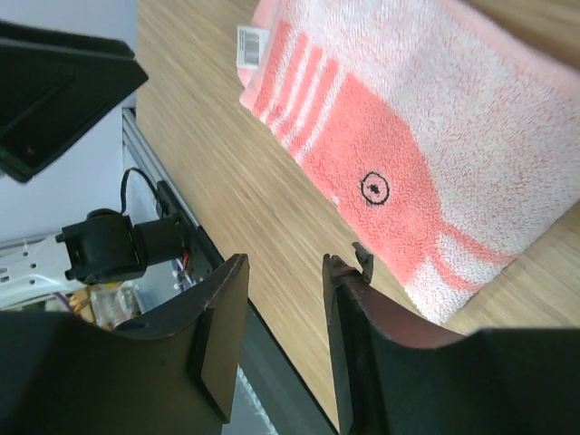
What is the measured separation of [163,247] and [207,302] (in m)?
0.422

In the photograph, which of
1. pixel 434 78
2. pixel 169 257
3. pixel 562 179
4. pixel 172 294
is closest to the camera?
pixel 562 179

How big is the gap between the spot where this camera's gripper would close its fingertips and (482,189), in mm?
99

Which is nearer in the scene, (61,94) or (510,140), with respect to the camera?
(510,140)

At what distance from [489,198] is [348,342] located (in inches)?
4.63

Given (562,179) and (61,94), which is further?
(61,94)

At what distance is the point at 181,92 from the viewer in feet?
1.460

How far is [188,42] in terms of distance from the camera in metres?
0.405

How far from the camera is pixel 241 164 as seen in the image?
0.365 meters

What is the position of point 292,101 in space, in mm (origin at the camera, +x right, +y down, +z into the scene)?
(1, -83, 254)

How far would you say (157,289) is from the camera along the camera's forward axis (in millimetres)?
712

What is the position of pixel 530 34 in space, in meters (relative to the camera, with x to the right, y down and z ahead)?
(0.102, -0.078, 0.150)

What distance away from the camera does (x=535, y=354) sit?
32 millimetres

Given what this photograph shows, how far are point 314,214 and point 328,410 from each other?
0.189m

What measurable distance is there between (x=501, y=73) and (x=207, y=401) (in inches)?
6.71

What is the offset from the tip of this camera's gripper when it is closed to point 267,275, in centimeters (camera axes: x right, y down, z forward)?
(-2.2, 4.3, 21.9)

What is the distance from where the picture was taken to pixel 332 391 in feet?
1.049

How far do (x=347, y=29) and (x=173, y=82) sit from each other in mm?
318

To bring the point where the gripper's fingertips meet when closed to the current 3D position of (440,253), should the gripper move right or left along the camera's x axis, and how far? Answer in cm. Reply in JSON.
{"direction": "right", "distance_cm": 8.2}

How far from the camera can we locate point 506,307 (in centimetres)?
18.2

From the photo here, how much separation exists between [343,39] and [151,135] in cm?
44.2

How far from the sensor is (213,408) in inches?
3.24

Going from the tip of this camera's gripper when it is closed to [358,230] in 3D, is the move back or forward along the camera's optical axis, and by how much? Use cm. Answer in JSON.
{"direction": "forward", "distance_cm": 7.9}

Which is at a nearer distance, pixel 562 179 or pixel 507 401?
pixel 507 401

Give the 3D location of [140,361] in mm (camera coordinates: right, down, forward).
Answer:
(-21, 20, 48)

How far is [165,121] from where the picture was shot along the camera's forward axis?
510mm

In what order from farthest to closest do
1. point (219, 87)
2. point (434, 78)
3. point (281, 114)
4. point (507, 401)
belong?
point (219, 87) > point (281, 114) > point (434, 78) > point (507, 401)
